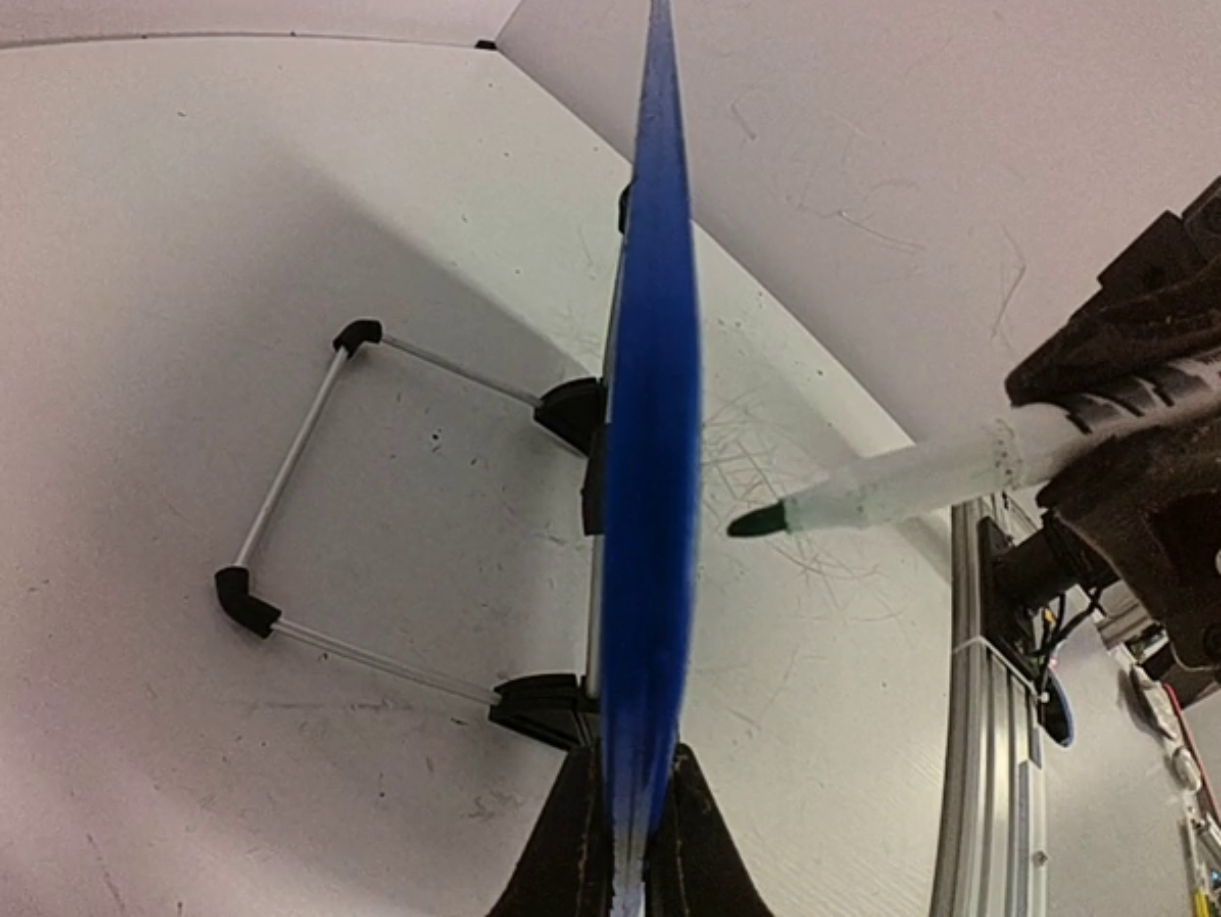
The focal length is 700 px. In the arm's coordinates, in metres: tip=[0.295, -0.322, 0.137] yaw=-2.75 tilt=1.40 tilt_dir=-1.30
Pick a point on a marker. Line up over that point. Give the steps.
Marker: at (1013, 452)
Spot straight below the gripper: (370, 888)
Gap right in the image ≈ 0.007 m
Gap up in the image ≈ 0.012 m
Image right, in the arm's axes = (cos(yaw), sin(yaw)) = (cos(-2.75), sin(-2.75)) = (-0.924, -0.382)
Image up, in the arm's axes = (-sin(yaw), cos(yaw)) = (0.382, -0.924)
Move = gap right × image right + gap up × image up = 0.007 × (-0.924, -0.382) + 0.012 × (0.382, -0.924) = (-0.002, -0.014) m
Goal = tip + move = (0.295, -0.322) + (-0.002, -0.014) = (0.293, -0.336) m
Distance to move = √((-0.002)² + (-0.014)²) = 0.014 m
Lined up to begin with (within 0.02 m)? 0.014 < 0.02, so yes
